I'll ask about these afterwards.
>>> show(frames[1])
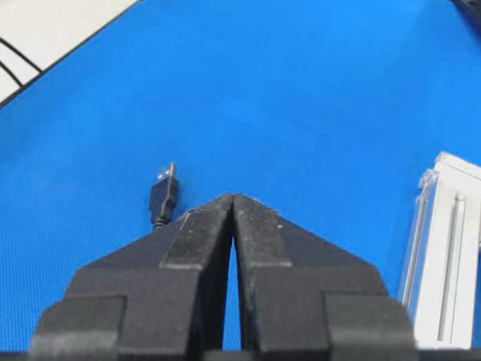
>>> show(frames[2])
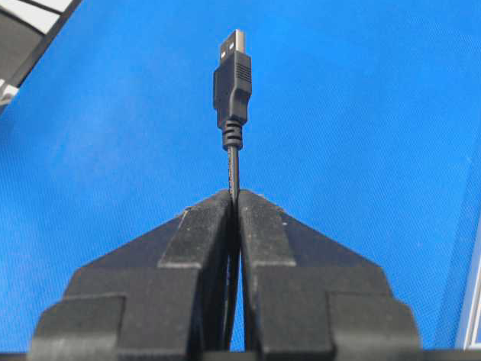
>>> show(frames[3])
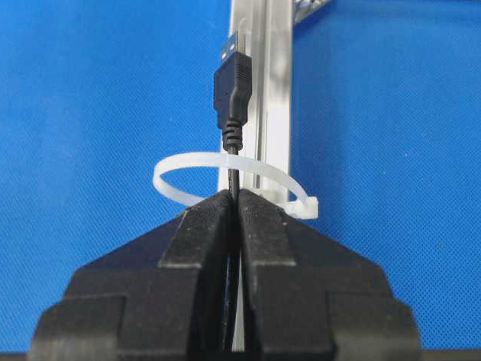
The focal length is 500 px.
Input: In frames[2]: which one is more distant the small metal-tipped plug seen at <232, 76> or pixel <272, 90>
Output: pixel <272, 90>
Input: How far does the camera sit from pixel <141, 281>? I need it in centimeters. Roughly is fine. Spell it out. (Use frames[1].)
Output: eight centimetres
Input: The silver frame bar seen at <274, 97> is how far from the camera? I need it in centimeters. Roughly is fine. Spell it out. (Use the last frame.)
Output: twenty-one centimetres
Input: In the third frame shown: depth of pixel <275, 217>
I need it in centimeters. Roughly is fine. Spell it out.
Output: twelve centimetres
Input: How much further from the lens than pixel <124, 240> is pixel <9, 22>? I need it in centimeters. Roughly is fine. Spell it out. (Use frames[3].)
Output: five centimetres
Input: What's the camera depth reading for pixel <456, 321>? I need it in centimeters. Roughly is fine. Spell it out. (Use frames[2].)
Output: twenty-four centimetres
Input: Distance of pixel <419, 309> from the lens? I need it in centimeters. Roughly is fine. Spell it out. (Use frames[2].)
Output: twenty-four centimetres
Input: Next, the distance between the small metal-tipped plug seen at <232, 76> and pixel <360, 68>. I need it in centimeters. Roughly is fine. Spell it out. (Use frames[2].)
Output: fifteen centimetres
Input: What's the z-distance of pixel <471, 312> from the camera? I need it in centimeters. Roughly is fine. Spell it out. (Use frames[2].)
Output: twenty-three centimetres
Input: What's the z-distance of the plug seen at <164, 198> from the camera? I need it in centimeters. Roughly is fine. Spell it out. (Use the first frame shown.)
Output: twenty-seven centimetres
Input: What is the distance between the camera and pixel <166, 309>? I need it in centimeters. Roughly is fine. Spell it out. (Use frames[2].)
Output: seven centimetres
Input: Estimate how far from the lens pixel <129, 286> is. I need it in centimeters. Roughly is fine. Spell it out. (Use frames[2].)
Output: seven centimetres
